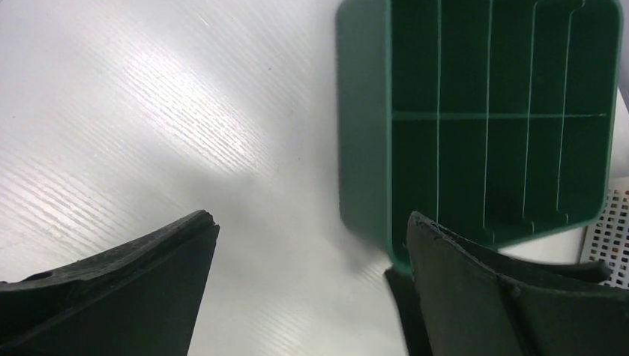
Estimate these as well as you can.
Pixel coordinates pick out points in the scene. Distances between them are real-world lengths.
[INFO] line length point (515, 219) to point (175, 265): 32 centimeters.
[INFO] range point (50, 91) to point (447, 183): 31 centimeters.
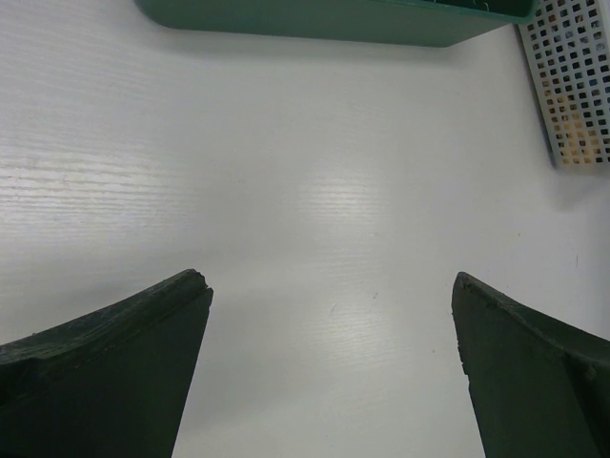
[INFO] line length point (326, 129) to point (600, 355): 27 centimeters.
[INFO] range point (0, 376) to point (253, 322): 22 centimeters.
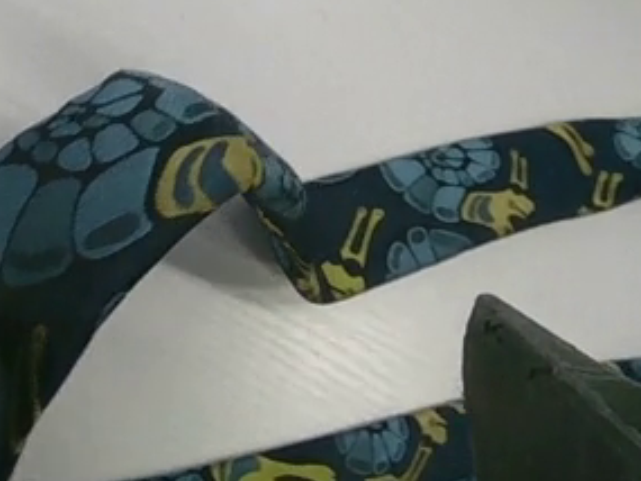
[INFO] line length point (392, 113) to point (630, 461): 21 centimeters.
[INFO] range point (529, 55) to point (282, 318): 12 centimeters.
